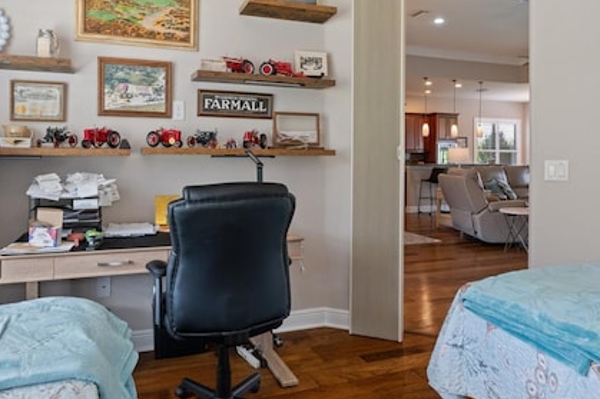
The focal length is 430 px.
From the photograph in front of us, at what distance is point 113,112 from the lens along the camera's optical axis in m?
2.44

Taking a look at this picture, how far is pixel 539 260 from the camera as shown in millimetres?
2511

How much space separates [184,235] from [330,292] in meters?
1.67

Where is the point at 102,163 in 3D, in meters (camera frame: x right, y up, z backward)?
(-1.15, 0.21, -2.46)

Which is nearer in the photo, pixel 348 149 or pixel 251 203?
pixel 251 203

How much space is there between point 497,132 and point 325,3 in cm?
998

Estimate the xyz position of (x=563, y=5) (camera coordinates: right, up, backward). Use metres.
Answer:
(1.48, 1.10, -2.34)

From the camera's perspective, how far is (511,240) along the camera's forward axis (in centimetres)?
579

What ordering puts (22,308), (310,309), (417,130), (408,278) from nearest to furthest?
(22,308) < (310,309) < (408,278) < (417,130)

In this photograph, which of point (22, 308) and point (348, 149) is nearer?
point (22, 308)

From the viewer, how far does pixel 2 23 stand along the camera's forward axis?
219 cm

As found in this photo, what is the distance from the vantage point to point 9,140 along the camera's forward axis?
214 cm

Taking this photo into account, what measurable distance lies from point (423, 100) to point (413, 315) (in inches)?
322

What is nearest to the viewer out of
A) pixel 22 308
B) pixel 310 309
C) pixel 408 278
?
pixel 22 308

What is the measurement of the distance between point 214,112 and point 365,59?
104 centimetres

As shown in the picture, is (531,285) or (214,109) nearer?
(531,285)

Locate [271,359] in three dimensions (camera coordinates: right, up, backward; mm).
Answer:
(-159, -869, -2433)

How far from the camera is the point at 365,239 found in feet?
9.30

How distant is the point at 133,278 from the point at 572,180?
2572 mm

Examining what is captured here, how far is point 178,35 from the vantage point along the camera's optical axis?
2547mm

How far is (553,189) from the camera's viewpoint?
96.5 inches

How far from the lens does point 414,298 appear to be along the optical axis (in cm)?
365

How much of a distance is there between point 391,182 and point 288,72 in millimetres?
964
